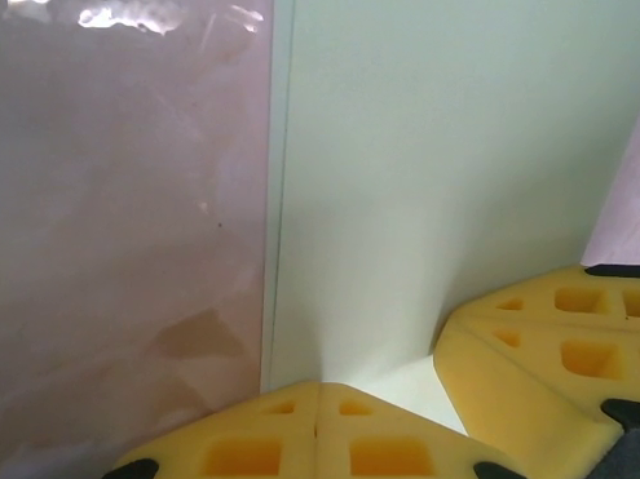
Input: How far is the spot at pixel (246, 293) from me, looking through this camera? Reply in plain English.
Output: The camera sees the spot at pixel (246, 293) at a depth of 72 millimeters.
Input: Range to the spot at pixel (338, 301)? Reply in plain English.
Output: In this image, the depth of the spot at pixel (338, 301) is roughly 86 millimeters.
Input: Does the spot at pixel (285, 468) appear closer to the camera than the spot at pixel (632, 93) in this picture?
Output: Yes.
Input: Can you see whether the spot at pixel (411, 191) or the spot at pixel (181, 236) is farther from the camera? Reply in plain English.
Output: Of the two, the spot at pixel (411, 191) and the spot at pixel (181, 236), the farther is the spot at pixel (411, 191).
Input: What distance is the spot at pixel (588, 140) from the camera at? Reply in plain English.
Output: The range from the camera to the spot at pixel (588, 140) is 124 millimeters.
